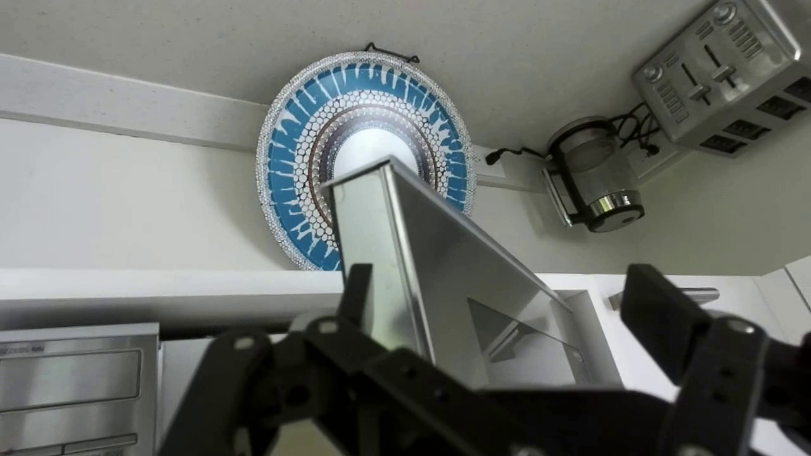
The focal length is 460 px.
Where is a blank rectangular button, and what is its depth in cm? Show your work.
Position in the image: (71, 379)
Edge pixels: (68, 355), (71, 403)
Apparent size = √((71 - 68)² + (403 - 355)²) = 48 px
Real size ≈ 2.7 cm
Depth = focal length · real size / apparent size = 460 · 2.7 / 48 = 25.9 cm
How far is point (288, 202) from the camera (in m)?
0.75
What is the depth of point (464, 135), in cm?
91.5
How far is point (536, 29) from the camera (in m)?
0.81
